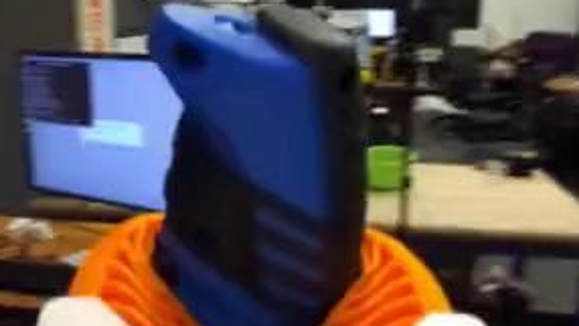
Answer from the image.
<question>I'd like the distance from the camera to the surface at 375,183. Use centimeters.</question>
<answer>252 cm</answer>
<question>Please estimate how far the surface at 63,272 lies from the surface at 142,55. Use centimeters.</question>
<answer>49 cm</answer>
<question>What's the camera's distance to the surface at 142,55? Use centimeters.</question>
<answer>151 cm</answer>
